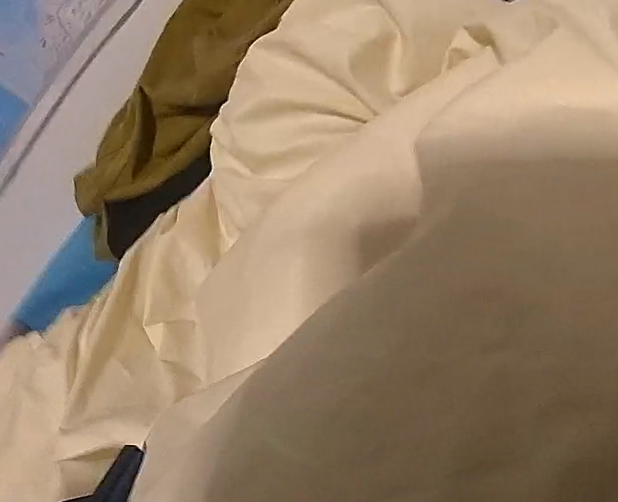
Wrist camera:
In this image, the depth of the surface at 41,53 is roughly 35.6 centimetres.
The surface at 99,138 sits 41.8 centimetres from the camera.
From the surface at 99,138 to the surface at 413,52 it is 36.1 centimetres.
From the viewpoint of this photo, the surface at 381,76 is 13.8 centimetres away.
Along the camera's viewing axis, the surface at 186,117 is 27.9 centimetres out.
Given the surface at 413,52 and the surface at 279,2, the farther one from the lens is the surface at 279,2.
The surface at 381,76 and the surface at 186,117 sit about 16.9 centimetres from each other.
